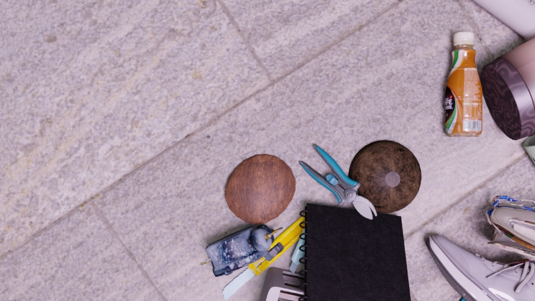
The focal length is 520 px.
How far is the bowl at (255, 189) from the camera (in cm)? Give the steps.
Edges: (224, 189), (295, 189)
Physical size parallel to the image plane ≈ 11.0 cm
Size in pixels = 295 - 224 = 71 px
Distance from the camera = focal length * physical size / size in pixels = 520 * 11.0 / 71 = 80.6 cm
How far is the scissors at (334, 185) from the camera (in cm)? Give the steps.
Edges: (316, 151), (374, 207)
Physical size parallel to the image plane ≈ 12.8 cm
Size in pixels = sqrt((374 - 316)^2 + (207 - 151)^2) = 81 px
Distance from the camera = focal length * physical size / size in pixels = 520 * 12.8 / 81 = 82.2 cm
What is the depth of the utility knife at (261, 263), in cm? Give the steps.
Edges: (222, 294), (304, 220)
Physical size parallel to the image plane ≈ 17.8 cm
Size in pixels = sqrt((304 - 222)^2 + (294 - 220)^2) = 110 px
Distance from the camera = focal length * physical size / size in pixels = 520 * 17.8 / 110 = 84.1 cm
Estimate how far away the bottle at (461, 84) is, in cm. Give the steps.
Edges: (463, 31), (463, 136)
Physical size parallel to the image plane ≈ 17.0 cm
Size in pixels = 136 - 31 = 105 px
Distance from the camera = focal length * physical size / size in pixels = 520 * 17.0 / 105 = 84.2 cm
